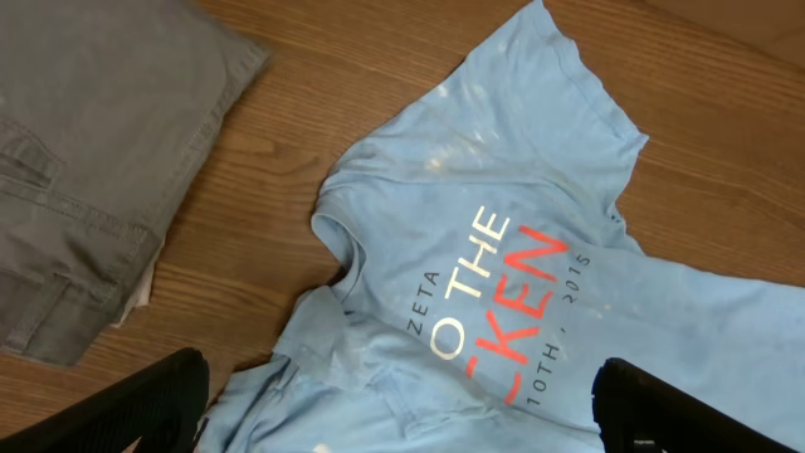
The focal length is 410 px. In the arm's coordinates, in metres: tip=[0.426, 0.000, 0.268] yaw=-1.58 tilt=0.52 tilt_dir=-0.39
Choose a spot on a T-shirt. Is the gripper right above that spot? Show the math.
T-shirt: pixel (440, 354)
Where the gripper would land: (339, 272)
Error right in the image: about 0.094 m
Error up in the image: about -0.076 m
Image right, in the arm's axes = (cos(yaw), sin(yaw)) = (cos(-1.58), sin(-1.58)) = (-0.009, -1.000)
Image up, in the arm's axes = (-sin(yaw), cos(yaw)) = (1.000, -0.009)
Move = error right * image right + error up * image up = 0.094 * (-0.009, -1.000) + (-0.076) * (1.000, -0.009) = (-0.077, -0.093) m
New position = tip + move = (0.426, 0.000) + (-0.077, -0.093) = (0.349, -0.093) m
Distance to move = sqrt((-0.077)^2 + (-0.093)^2) = 0.121 m
Lined up (within 0.02 m)? 0.121 >= 0.02, so no
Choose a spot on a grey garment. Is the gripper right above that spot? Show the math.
Grey garment: pixel (127, 73)
Where the gripper would land: (339, 272)
Error right in the image: about -0.145 m
Error up in the image: about 0.140 m
Image right, in the arm's axes = (cos(yaw), sin(yaw)) = (cos(-1.58), sin(-1.58)) = (-0.009, -1.000)
Image up, in the arm's axes = (-sin(yaw), cos(yaw)) = (1.000, -0.009)
Move = error right * image right + error up * image up = -0.145 * (-0.009, -1.000) + 0.140 * (1.000, -0.009) = (0.141, 0.144) m
New position = tip + move = (0.426, 0.000) + (0.141, 0.144) = (0.567, 0.144) m
Distance to move = sqrt(0.141^2 + 0.144^2) = 0.202 m
Lined up (within 0.02 m)? 0.202 >= 0.02, so no
